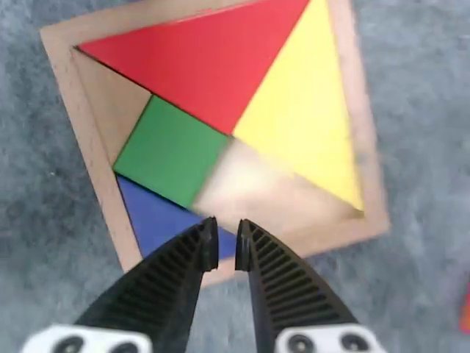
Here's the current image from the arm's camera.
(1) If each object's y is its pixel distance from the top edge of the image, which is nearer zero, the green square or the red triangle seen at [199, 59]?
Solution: the red triangle
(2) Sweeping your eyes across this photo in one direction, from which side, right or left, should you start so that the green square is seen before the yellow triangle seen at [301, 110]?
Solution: left
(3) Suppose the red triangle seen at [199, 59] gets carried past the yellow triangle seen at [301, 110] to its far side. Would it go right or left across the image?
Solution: right
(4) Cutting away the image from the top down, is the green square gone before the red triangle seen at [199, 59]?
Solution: no
